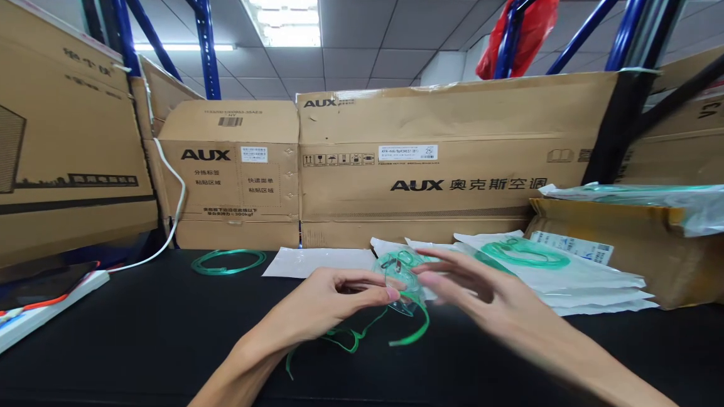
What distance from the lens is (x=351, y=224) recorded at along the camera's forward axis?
538mm

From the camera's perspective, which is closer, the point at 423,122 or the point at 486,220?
the point at 423,122

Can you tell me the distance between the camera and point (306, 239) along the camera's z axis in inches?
21.06

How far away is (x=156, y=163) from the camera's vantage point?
44.0 centimetres

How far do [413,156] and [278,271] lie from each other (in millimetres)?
469

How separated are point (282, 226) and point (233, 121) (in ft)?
1.27

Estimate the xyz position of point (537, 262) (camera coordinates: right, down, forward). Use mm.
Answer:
(348, 158, 451)

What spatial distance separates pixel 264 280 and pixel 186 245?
0.34 m

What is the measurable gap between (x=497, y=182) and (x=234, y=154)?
668 millimetres

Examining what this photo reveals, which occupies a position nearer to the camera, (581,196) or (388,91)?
(581,196)

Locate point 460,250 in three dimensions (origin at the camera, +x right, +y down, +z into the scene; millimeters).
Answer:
(253, 165, 563)

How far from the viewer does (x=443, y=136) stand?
52.7 centimetres

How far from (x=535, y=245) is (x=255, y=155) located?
72.9 cm

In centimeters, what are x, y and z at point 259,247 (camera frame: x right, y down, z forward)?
(-28.9, 16.4, 51.4)

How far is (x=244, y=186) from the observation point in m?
0.48

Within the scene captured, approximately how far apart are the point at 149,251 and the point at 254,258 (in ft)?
0.98

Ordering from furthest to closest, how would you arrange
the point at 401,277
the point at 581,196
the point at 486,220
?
the point at 486,220, the point at 581,196, the point at 401,277

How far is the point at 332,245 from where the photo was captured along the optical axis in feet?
1.80

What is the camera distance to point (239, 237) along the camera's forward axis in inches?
19.81

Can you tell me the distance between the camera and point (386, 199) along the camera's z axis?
0.53 meters

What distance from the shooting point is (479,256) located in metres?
0.52

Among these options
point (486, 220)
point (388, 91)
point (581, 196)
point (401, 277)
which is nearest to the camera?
point (401, 277)
